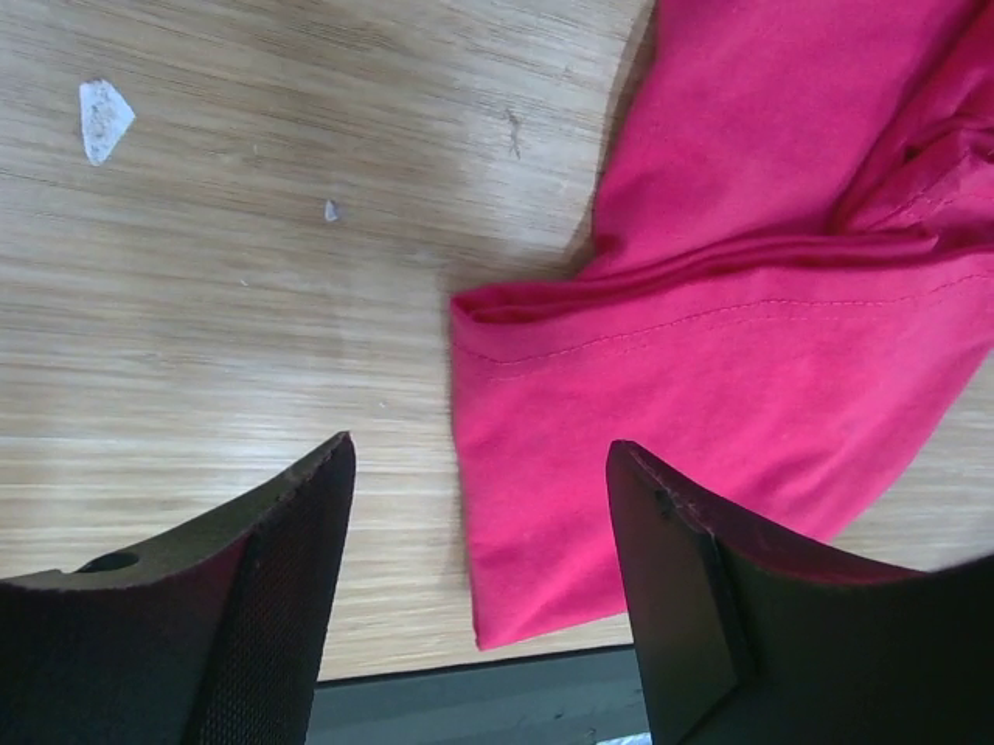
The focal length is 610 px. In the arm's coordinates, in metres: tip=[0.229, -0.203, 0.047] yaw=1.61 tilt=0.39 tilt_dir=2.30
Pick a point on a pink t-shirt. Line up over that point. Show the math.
Pink t-shirt: pixel (778, 318)
Going straight down, the gripper lands at: (452, 379)
Error right in the image ≈ 0.098 m
Error up in the image ≈ 0.011 m
Image right, in the arm's axes = (cos(yaw), sin(yaw)) = (cos(1.61), sin(1.61)) = (-0.039, 0.999)
Image up, in the arm's axes = (-sin(yaw), cos(yaw)) = (-0.999, -0.039)
Move = error right × image right + error up × image up = 0.098 × (-0.039, 0.999) + 0.011 × (-0.999, -0.039) = (-0.015, 0.097) m
New position = tip + move = (0.229, -0.203) + (-0.015, 0.097) = (0.214, -0.106) m
Length of the move = √((-0.015)² + 0.097²) = 0.098 m
Lined up before moving (within 0.02 m)? 0.098 ≥ 0.02, so no
